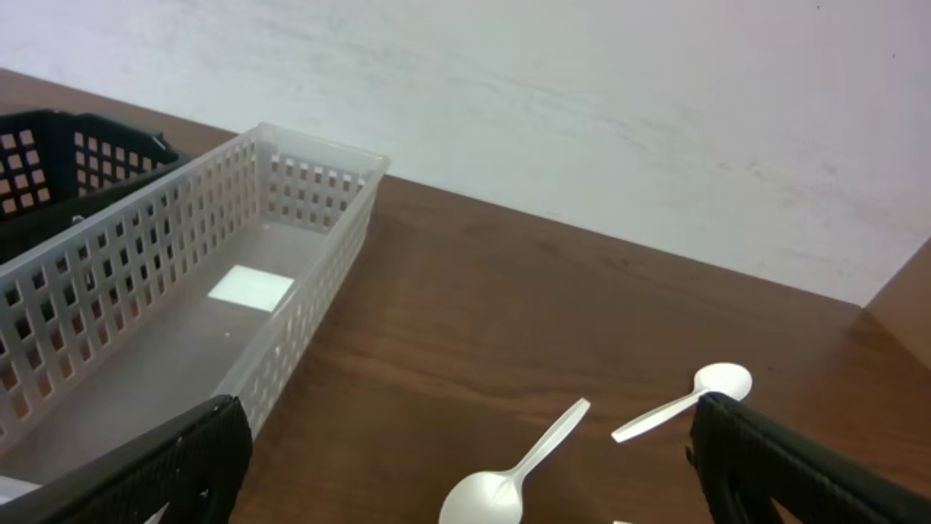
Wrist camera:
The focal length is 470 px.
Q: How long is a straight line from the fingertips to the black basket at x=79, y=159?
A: 432 millimeters
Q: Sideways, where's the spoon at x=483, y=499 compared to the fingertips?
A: 12 millimeters right
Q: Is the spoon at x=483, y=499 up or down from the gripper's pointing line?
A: down
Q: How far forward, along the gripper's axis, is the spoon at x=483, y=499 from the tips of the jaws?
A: 114 millimeters
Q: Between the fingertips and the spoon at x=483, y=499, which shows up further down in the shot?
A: the spoon at x=483, y=499
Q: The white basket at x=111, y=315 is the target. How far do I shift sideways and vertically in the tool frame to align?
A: 212 millimeters left, then 76 millimeters down
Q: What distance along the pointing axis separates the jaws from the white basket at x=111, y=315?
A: 169 millimeters
